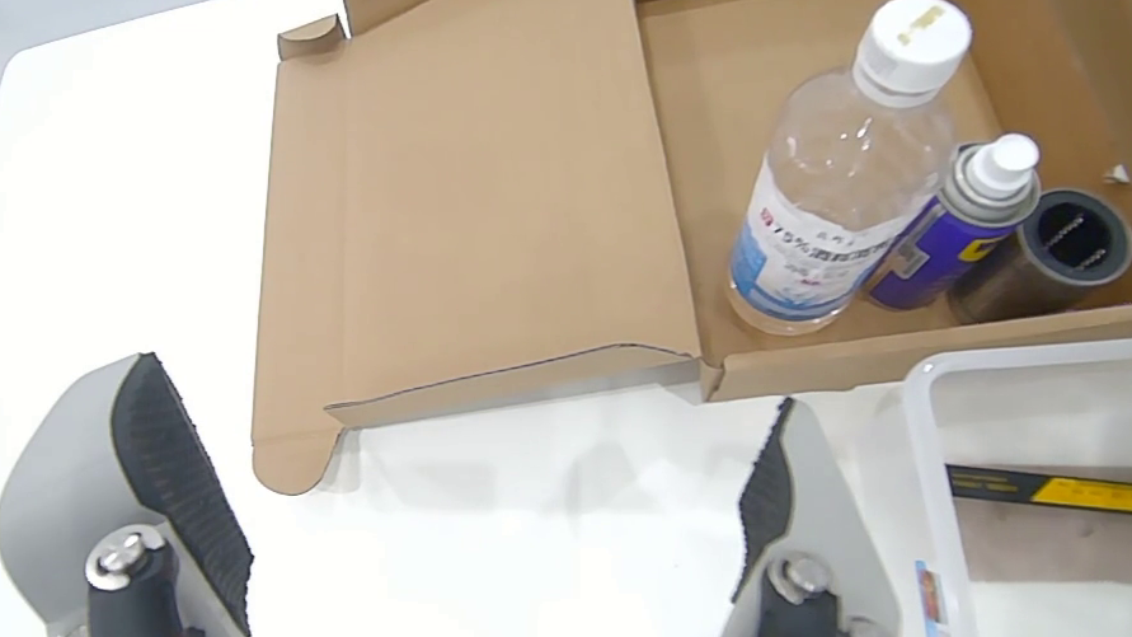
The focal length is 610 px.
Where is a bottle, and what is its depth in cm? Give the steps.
Position in the image: (864, 139)
Opposite edges: (776, 130), (926, 199)
Apparent size = sqrt((926 - 776)**2 + (199 - 130)**2) = 165 px
Real size ~ 6.3 cm
Distance = focal length * real size / apparent size = 610 * 6.3 / 165 = 23.3 cm
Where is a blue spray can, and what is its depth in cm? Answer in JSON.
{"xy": [989, 191], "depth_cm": 24.5}
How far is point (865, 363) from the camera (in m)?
0.29
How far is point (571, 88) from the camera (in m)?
0.35
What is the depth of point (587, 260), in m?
0.32
